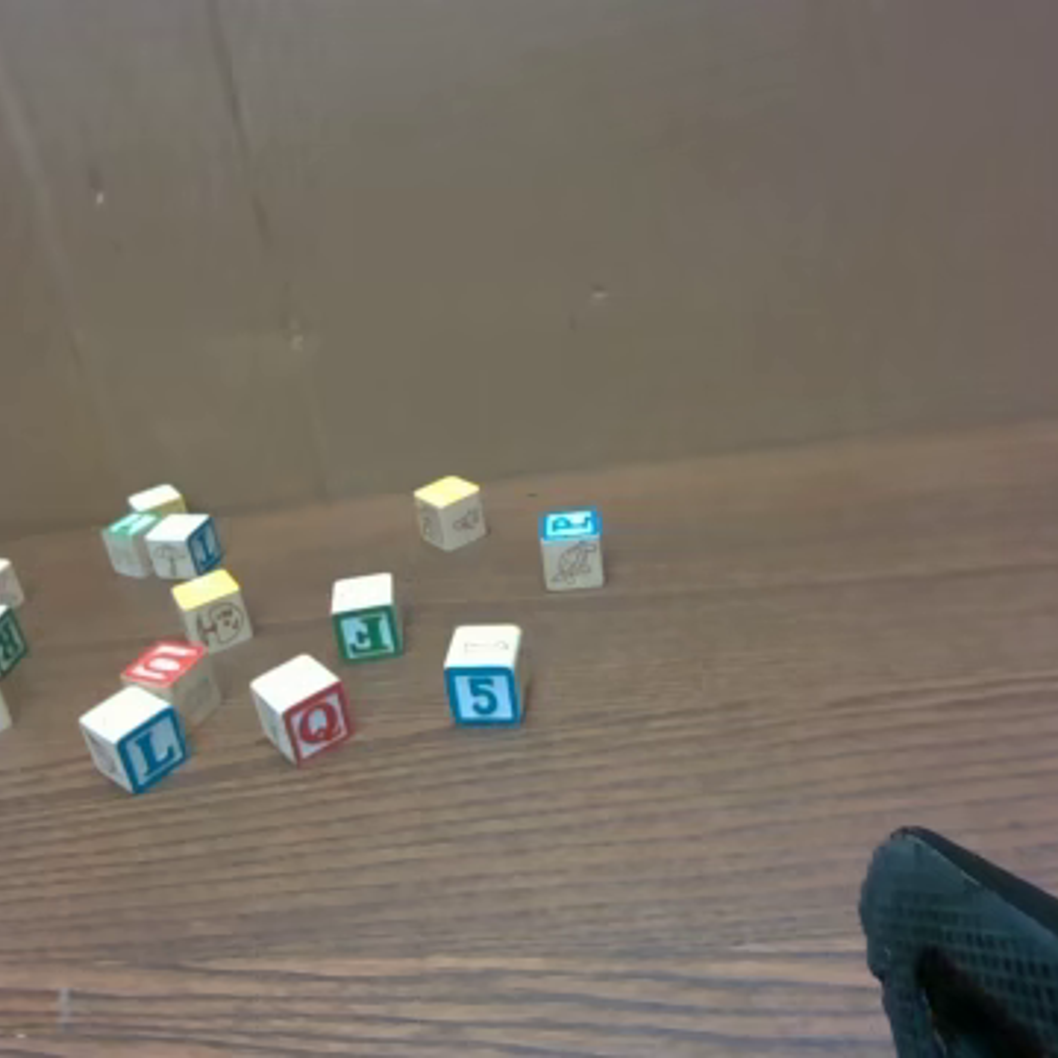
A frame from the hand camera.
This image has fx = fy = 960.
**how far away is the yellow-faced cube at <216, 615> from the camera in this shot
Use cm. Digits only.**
49.0

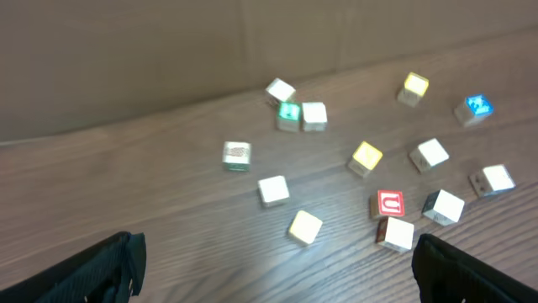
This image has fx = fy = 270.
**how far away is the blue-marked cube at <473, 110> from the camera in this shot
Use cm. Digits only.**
38.8

